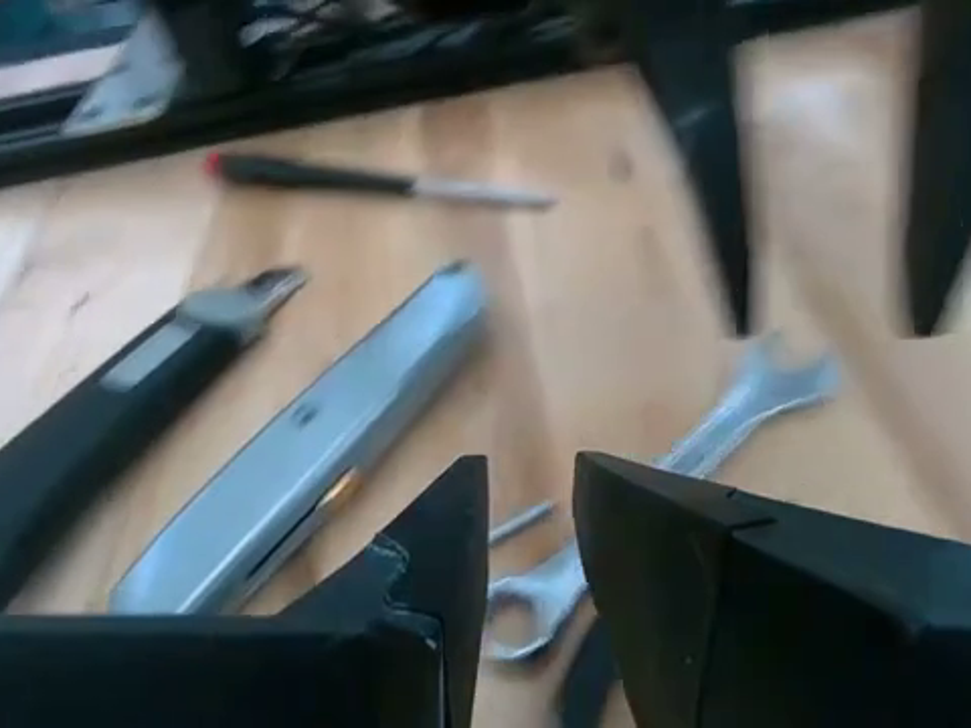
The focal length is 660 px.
Query: If the silver knife at (306,456) were knocked straight sideways toward the farther of the photo's left and right edges, which edge would it head for, left or right?
[A] right [B] left
Result: [A]
Query: If this photo were rotated a quarter turn anticlockwise, which part would the black knife at (96,427) end up in, top or bottom?
[A] top [B] bottom
Result: [B]
Query: Suppose the image is cut in two down the middle and only the left piece is saved. Is the silver knife at (306,456) in the saved piece?
[A] yes [B] no
Result: [A]
Query: A stop to keep the black knife at (96,427) from being dragged toward the gripper should go on which side of the black knife at (96,427), right or left, in the camera's view?
[A] right [B] left
Result: [A]
